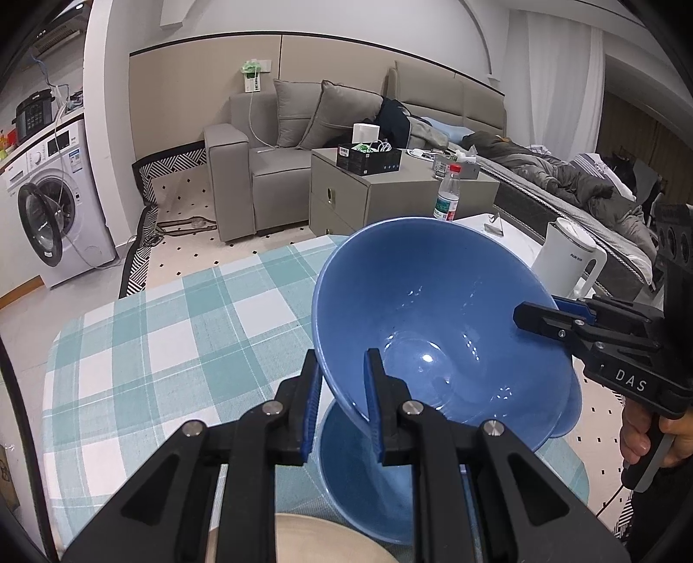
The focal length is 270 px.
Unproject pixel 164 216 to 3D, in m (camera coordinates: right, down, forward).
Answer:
(-1.220, -0.484, 1.451)

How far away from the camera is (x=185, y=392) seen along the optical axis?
0.874ft

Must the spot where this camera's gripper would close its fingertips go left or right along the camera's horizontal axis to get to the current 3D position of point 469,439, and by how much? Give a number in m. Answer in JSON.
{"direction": "right", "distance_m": 0.039}

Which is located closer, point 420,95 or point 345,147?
point 345,147

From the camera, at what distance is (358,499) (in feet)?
0.547

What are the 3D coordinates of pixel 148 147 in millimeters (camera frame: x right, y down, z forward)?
(-1309, -939, 1222)

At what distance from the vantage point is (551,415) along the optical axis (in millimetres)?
101

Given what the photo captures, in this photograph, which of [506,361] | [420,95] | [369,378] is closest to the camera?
[369,378]

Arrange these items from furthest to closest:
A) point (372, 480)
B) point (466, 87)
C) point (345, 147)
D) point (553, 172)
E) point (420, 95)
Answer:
point (466, 87) → point (420, 95) → point (553, 172) → point (345, 147) → point (372, 480)

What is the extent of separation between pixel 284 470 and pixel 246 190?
1156 mm

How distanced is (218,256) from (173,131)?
40.08 inches

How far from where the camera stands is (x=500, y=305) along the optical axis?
7.03 inches

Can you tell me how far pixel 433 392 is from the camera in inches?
6.76

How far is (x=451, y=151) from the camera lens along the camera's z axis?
145.9 centimetres

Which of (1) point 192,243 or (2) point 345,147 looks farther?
(1) point 192,243

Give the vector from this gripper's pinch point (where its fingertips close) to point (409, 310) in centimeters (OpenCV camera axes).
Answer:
(4.9, -1.8, 6.5)

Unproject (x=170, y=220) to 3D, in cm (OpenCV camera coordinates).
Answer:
(-112.7, -43.7, 141.2)

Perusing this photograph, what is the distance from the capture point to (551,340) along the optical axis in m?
0.136

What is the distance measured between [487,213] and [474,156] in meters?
0.344

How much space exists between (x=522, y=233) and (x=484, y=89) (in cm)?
245.4

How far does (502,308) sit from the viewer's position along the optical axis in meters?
0.177

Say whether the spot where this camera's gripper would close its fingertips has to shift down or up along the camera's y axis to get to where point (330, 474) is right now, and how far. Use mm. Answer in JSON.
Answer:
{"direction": "down", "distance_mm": 104}

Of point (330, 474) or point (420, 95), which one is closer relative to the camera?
point (330, 474)

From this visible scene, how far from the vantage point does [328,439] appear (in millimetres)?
182

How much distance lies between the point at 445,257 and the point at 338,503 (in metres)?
0.197

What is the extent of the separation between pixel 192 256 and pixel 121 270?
44.9cm

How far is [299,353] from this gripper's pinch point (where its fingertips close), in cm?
21.7
